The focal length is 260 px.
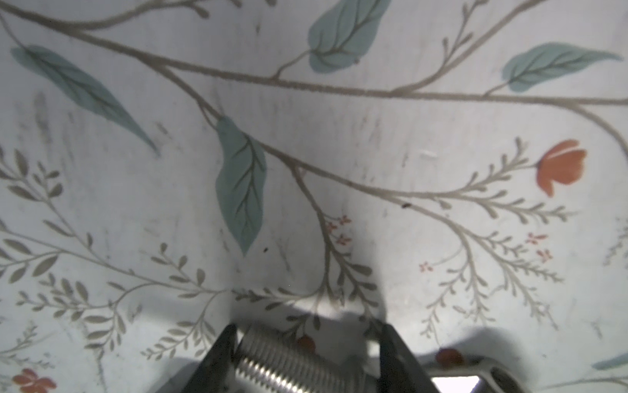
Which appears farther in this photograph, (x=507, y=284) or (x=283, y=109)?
(x=507, y=284)

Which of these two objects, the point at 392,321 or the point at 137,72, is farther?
the point at 392,321

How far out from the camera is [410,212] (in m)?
0.08

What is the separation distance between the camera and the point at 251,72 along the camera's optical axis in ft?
0.23

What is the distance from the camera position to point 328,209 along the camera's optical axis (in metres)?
0.08

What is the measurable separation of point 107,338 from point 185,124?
8.2 centimetres

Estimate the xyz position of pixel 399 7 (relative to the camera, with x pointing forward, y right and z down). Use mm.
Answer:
(67, 22, -46)

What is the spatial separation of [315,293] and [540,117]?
3.38 inches

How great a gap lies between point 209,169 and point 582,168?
115 mm

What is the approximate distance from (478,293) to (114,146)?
128mm

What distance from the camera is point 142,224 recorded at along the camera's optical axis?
0.08 m

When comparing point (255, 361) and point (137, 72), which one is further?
point (255, 361)

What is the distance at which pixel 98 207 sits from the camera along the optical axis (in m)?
0.08

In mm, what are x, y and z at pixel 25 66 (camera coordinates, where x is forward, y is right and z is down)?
(67, -77, -32)

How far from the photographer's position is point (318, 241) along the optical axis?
8.6 centimetres

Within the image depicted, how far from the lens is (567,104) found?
7.6 cm

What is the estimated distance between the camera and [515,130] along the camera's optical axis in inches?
3.05

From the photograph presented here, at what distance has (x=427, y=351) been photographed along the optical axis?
102mm

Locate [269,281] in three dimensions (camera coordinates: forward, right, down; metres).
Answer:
(0.090, -0.016, 0.027)

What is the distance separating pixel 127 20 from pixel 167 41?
0.035 feet
